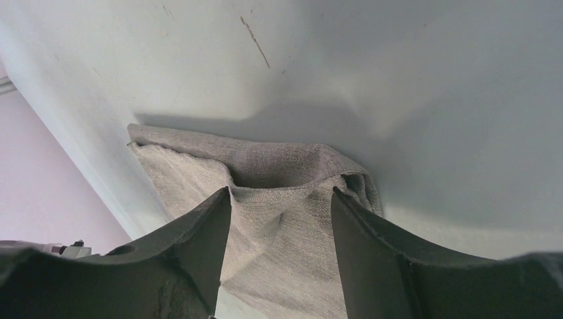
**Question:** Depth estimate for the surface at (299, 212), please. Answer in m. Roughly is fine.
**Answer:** Approx. 0.18 m.

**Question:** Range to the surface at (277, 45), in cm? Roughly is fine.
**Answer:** Approx. 13 cm.

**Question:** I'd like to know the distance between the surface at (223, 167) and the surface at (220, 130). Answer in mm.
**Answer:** Approx. 26 mm.

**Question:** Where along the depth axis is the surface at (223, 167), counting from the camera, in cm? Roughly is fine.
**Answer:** Approx. 19 cm.

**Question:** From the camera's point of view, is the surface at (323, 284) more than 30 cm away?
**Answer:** No.

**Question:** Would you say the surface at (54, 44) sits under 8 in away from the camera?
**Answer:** No.

